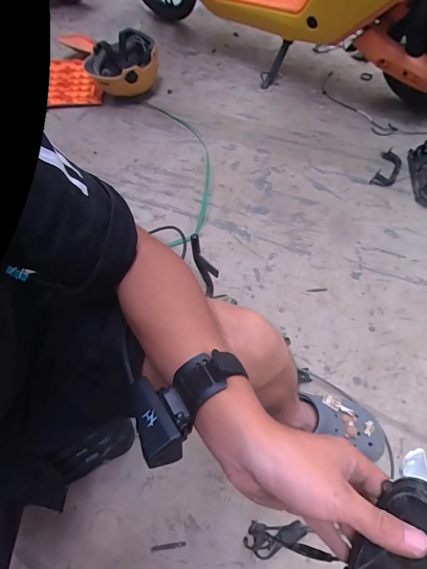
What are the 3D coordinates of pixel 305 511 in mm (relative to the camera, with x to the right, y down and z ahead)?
(62, 154, 241)

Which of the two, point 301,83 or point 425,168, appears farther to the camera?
point 301,83

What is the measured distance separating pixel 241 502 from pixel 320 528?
0.435m

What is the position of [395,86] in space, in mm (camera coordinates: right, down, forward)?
(594, -646, 1163)

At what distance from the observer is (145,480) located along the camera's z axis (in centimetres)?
68.9

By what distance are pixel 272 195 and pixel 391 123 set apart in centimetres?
51.5

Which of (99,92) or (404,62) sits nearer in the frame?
(404,62)

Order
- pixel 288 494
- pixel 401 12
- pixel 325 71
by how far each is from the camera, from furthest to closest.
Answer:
1. pixel 325 71
2. pixel 401 12
3. pixel 288 494

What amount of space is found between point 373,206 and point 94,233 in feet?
3.018

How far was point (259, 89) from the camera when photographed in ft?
4.098

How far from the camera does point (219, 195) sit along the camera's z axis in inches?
40.84

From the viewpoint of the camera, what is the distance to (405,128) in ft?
3.835

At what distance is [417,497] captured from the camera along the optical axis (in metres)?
0.241

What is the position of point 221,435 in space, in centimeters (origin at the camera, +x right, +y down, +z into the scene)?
(0.6, 11.4, 27.0)

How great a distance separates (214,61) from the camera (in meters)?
1.296

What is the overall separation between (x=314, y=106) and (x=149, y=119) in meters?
0.560

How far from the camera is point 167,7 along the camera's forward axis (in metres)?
1.421

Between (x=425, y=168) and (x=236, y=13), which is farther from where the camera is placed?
(x=236, y=13)

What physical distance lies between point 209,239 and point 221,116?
51.3cm

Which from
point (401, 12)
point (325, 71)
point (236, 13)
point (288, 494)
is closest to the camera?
point (288, 494)

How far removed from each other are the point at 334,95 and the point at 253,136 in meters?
0.349

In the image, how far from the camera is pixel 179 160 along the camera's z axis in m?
1.107

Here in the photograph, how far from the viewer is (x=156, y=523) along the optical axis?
0.654 meters
